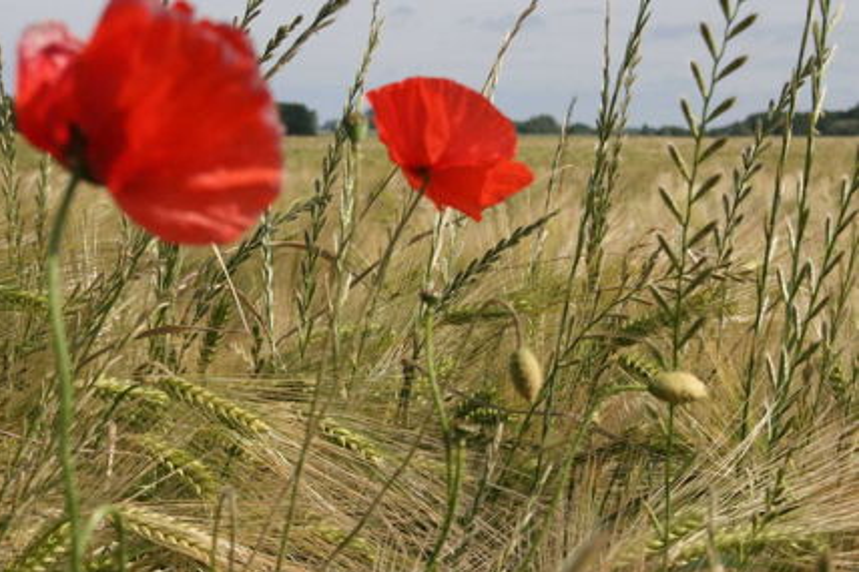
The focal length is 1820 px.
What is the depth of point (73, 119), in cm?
49.2
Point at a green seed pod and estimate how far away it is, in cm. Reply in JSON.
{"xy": [677, 388], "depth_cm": 64.9}
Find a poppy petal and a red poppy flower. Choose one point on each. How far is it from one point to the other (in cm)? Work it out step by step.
Poppy petal: at (197, 203), depth: about 48.9 cm
Red poppy flower: at (450, 143), depth: about 68.0 cm
Difference across the image: about 8.6 cm
Depth difference = 68.0 - 48.9 = 19.1 cm
Straight-line distance = sqrt(difference across the image^2 + depth difference^2) = sqrt(8.6^2 + 19.1^2) = 20.9 cm
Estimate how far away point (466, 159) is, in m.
0.684
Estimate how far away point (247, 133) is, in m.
0.479
